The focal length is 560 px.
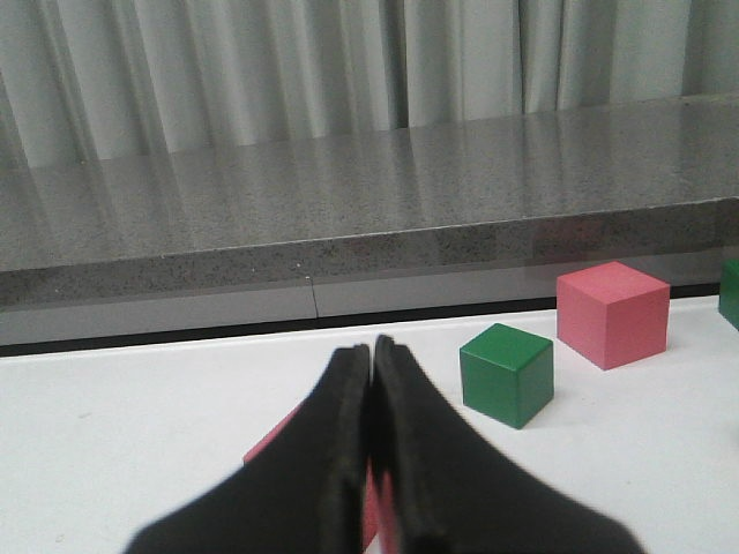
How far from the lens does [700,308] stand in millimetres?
518

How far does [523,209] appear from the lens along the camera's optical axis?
0.542 metres

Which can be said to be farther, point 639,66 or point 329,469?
point 639,66

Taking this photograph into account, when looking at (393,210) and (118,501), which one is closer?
(118,501)

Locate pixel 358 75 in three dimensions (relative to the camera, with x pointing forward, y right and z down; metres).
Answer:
(1.126, -0.024, -0.349)

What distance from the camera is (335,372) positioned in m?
0.107

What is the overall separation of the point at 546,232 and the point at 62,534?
43.4 centimetres

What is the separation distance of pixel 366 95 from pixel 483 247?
2.252ft

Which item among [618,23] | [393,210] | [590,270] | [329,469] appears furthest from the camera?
[618,23]

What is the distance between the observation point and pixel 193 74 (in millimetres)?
1128

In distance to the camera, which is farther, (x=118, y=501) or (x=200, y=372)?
(x=200, y=372)

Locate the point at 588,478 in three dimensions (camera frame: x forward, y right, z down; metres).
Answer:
(0.350, 0.134, 0.139)

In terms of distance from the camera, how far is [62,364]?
566 mm

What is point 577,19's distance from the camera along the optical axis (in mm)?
1046

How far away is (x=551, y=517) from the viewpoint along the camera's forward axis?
0.062 m

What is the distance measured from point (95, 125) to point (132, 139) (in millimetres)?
71

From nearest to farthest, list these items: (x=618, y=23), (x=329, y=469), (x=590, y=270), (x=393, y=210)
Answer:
(x=329, y=469)
(x=590, y=270)
(x=393, y=210)
(x=618, y=23)

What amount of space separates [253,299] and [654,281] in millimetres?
359

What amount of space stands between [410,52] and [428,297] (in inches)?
26.34

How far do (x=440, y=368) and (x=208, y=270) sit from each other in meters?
0.242

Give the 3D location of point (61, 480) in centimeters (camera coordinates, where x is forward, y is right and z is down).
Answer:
(40.5, -21.9, 16.3)

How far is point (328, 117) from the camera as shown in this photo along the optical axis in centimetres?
113.4

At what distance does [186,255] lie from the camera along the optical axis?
1.784ft
